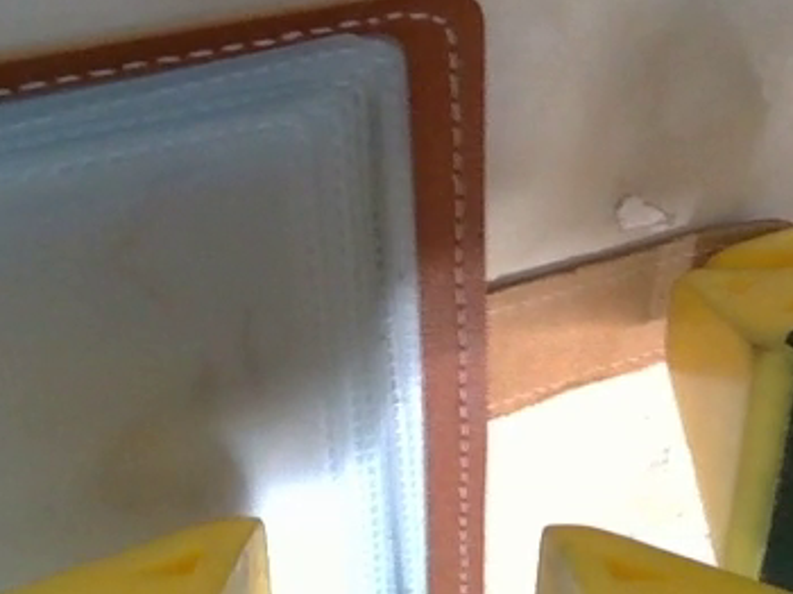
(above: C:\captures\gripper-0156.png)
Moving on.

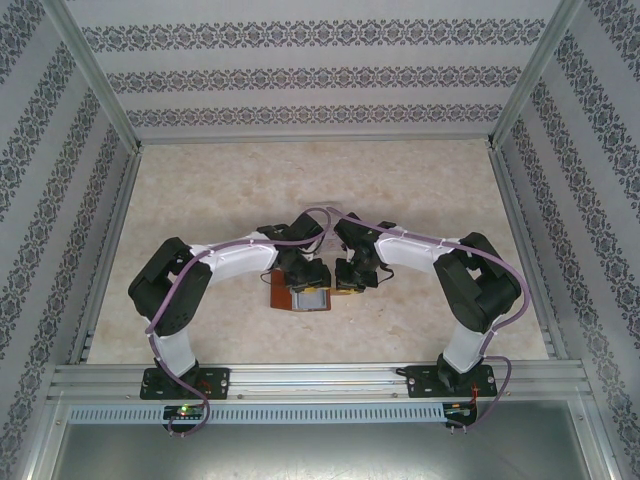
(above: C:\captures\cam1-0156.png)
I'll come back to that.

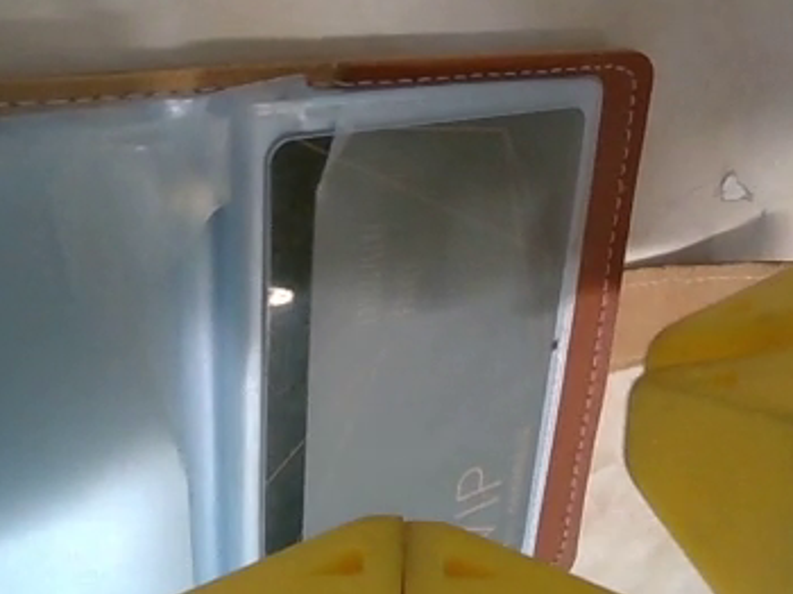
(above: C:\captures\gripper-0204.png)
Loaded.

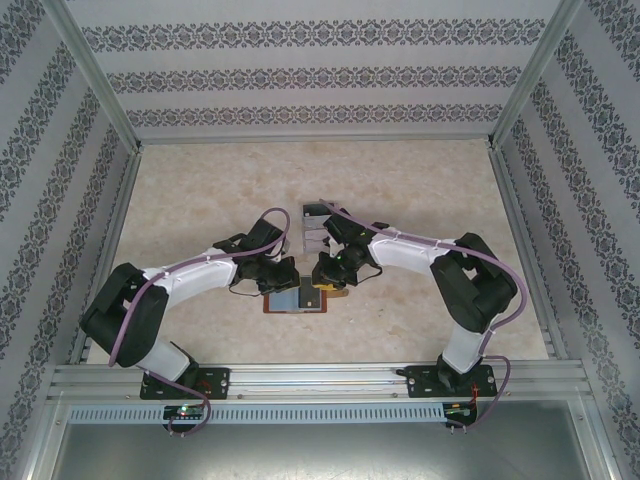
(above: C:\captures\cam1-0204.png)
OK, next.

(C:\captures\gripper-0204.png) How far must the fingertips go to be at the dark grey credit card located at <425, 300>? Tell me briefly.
The gap is 1.6 inches.
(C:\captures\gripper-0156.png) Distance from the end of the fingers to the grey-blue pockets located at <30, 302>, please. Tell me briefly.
Around 1.8 inches, I'd say.
